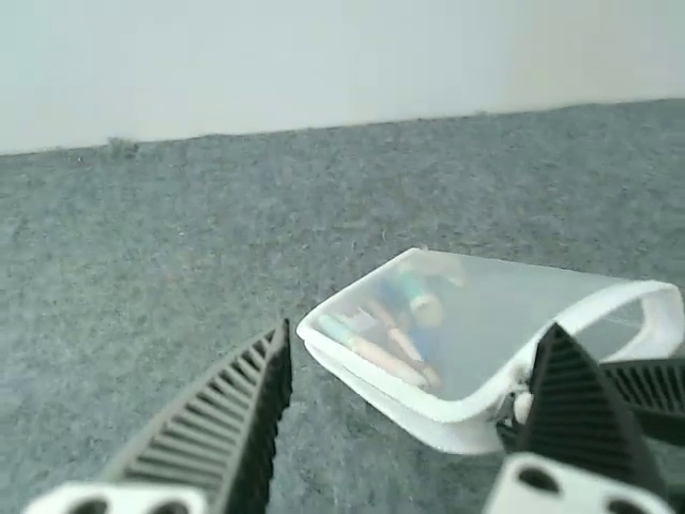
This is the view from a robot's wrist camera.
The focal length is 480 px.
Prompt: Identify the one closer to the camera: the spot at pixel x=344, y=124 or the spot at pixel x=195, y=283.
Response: spot at pixel x=195, y=283

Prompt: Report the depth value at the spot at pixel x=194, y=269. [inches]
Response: 16.7

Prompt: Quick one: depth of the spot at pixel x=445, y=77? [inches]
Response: 21.2

